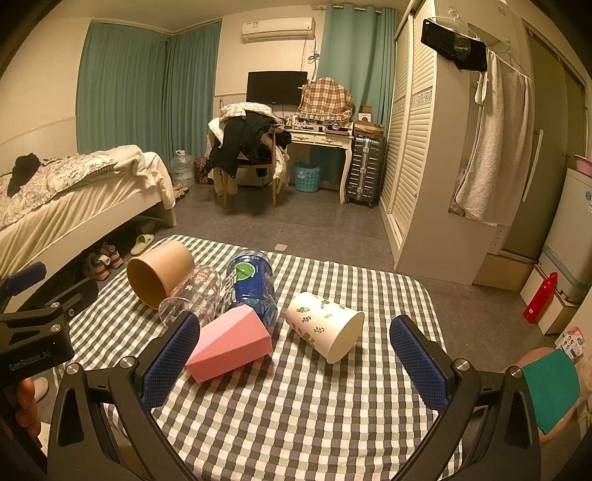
What's the distance from my viewpoint to the point at [118, 325]?
24.3 cm.

Who's farther from the camera here, the point at [336, 408] or the point at [366, 172]?
The point at [366, 172].

Work out how far the point at [120, 310] is from the camera's viewpoint.
26.6 cm.

What is the depth value of the point at [327, 304]?
25.8 cm.

Which has the larger depth value, the point at [125, 128] or the point at [402, 271]?
The point at [125, 128].

Q: distance between the point at [125, 128] and the point at [327, 304]?
330.5 cm.

Please give distance of the point at [120, 310] from the point at [366, 172].
218.2 cm.

how far between the point at [402, 271] and the point at [118, 325]
136.3 cm.

